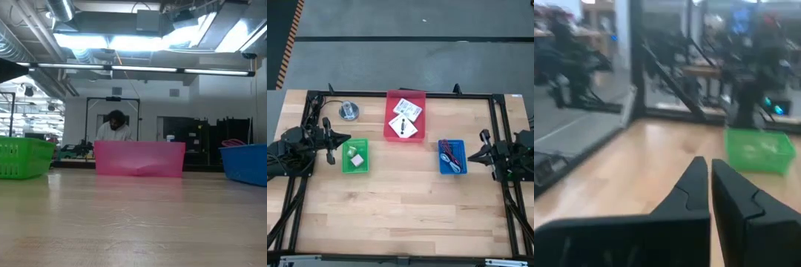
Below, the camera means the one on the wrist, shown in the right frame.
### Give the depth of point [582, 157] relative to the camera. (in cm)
56.5 centimeters

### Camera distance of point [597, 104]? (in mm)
914 millimeters

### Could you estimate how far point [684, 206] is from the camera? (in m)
0.063 meters

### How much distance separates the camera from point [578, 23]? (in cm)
397.2 centimeters

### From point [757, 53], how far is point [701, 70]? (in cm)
143.5 centimeters

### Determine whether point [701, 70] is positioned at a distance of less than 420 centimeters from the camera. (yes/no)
Yes

